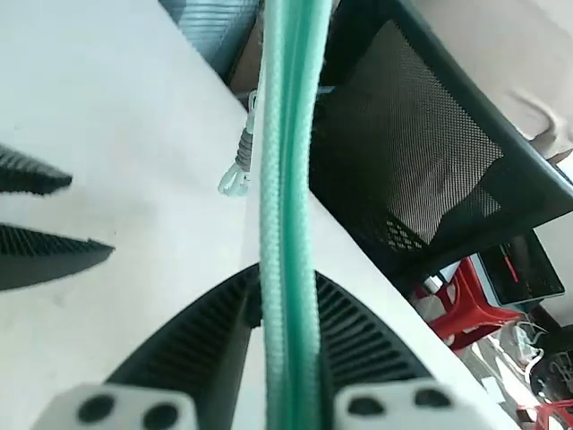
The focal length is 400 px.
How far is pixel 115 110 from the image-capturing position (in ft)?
1.402

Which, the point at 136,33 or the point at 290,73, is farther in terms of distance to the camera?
the point at 136,33

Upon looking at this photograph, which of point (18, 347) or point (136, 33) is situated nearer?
point (18, 347)

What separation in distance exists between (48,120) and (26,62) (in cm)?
6.9

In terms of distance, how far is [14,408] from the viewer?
26.6cm

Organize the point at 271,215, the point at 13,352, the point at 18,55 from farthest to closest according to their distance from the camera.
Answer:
the point at 18,55, the point at 13,352, the point at 271,215

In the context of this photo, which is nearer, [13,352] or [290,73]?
[290,73]

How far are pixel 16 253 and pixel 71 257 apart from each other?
25 millimetres

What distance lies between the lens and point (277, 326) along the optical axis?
0.349 feet

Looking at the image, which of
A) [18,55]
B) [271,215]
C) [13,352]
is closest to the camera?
[271,215]

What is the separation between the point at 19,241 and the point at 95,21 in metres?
0.382

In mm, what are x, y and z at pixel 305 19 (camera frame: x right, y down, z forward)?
(3, -54, 111)

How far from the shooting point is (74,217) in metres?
0.350

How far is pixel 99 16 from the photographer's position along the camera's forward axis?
477mm

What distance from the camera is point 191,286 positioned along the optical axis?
0.385 metres

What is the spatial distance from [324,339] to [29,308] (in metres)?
0.289

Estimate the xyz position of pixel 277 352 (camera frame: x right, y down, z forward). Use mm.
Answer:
(-4, 36, 105)

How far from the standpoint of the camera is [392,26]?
61.1 cm

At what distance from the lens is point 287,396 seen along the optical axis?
0.103 m

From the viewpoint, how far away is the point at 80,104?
40.5 cm

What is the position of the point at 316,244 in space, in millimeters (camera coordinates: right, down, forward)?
(28, 36, 508)

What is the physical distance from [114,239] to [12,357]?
0.118 metres

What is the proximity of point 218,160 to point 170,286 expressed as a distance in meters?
0.171
